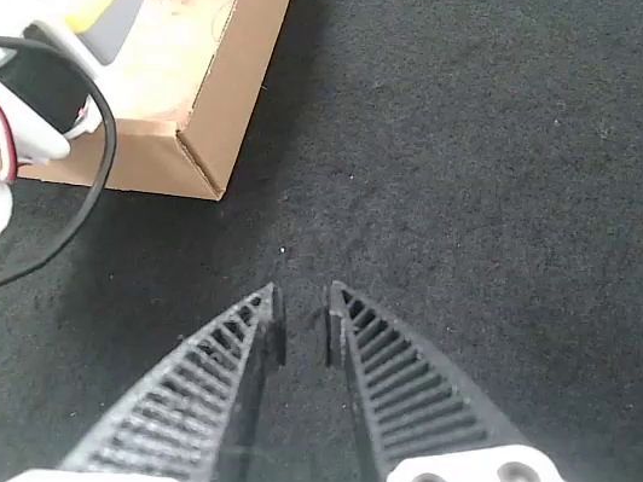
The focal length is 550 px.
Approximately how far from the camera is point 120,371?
0.216 metres

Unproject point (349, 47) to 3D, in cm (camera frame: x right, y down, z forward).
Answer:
(1.4, -9.3, 26.1)

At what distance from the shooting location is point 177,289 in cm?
22.6

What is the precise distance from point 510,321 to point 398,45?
0.139 metres

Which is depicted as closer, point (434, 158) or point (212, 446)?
point (212, 446)

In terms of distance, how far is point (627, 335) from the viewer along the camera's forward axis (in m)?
0.182

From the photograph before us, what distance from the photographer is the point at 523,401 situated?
0.180 m

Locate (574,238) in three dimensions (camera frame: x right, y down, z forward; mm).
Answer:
(92, -1, 199)

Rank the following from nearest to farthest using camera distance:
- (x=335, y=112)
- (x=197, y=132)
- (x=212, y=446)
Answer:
1. (x=212, y=446)
2. (x=197, y=132)
3. (x=335, y=112)

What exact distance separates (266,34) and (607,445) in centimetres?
20.7

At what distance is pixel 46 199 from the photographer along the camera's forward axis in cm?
26.2

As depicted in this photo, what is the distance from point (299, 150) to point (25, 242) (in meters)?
0.132

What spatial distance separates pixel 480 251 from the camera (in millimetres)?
205

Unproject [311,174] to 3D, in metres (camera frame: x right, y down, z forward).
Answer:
(-0.004, -0.029, 0.235)

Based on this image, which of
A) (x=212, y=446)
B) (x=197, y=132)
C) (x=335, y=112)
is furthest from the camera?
(x=335, y=112)

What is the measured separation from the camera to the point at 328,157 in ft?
0.778

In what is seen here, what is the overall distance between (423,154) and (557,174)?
0.053 m

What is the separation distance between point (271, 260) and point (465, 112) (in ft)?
0.339

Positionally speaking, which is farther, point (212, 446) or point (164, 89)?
point (164, 89)

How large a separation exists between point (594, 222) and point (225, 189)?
14.8 centimetres

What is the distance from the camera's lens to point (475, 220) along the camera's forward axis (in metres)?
0.210

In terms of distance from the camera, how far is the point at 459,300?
0.652 ft
